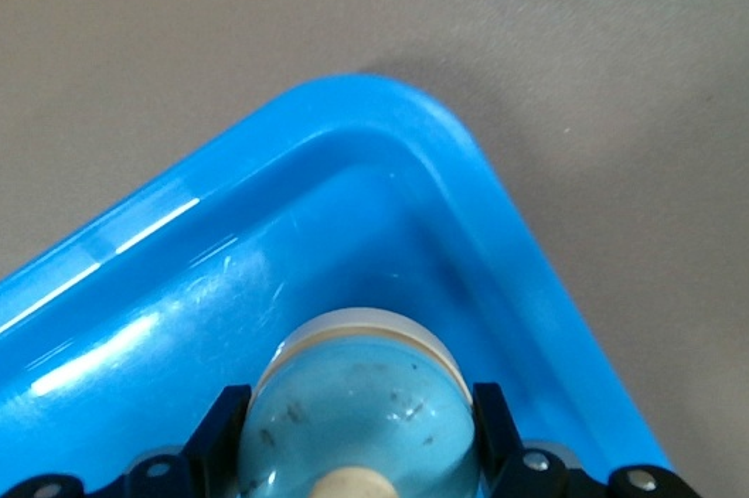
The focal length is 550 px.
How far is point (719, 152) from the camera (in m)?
0.164
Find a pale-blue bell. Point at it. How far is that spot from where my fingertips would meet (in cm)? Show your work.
Where the fingertips would meet: at (360, 406), depth ≈ 16.4 cm
Pale-blue bell: at (366, 396), depth ≈ 11.8 cm
Forward = object depth - fingertip depth = 11.8 - 16.4 = -4.6 cm
Right of the fingertips ≈ 0.4 cm
Down from the fingertips ≈ -1.9 cm
Distance = sqrt(forward^2 + right^2 + down^2) = sqrt((-4.6)^2 + 0.4^2 + (-1.9)^2) = 5.0 cm
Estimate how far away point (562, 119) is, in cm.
16.6
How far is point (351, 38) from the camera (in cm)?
16.7
